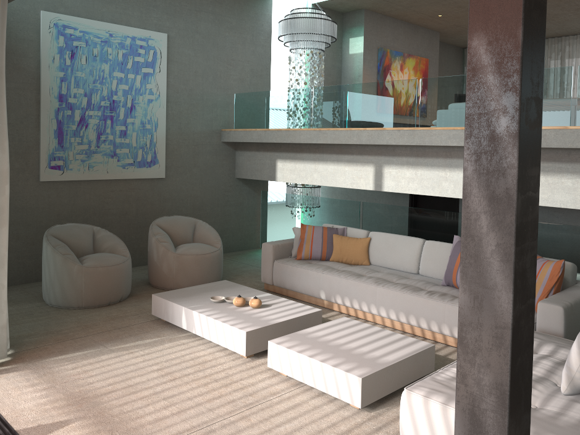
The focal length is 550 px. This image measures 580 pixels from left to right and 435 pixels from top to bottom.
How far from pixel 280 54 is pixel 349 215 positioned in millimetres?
3352

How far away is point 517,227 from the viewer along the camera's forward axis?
3.76 ft

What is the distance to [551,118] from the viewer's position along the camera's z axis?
16.8 ft

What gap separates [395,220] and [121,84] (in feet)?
13.3

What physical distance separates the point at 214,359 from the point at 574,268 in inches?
126

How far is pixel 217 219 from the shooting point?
860 cm

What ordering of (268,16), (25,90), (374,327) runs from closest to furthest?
1. (374,327)
2. (25,90)
3. (268,16)

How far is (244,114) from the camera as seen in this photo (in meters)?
8.35

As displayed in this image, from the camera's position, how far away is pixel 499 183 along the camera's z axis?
1156 millimetres

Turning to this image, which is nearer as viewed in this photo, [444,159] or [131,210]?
[444,159]

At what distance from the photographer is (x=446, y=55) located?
1287 centimetres

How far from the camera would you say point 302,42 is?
8764mm

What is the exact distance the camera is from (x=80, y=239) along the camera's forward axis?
20.2ft

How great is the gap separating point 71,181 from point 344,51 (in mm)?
5688

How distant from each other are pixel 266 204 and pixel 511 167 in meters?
7.95

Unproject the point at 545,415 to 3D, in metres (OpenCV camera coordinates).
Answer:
(1.30, 1.00, 2.87)

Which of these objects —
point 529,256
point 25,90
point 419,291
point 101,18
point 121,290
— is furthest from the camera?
point 101,18

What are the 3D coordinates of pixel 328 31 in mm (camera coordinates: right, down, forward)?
(635, -3035, 8665)

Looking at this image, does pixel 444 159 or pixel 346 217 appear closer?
pixel 444 159

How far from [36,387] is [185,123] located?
4.77 meters

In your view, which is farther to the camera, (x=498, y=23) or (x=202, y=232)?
(x=202, y=232)

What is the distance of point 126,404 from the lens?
3.76 meters

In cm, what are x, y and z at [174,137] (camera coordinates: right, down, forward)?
(-168, -116, 789)
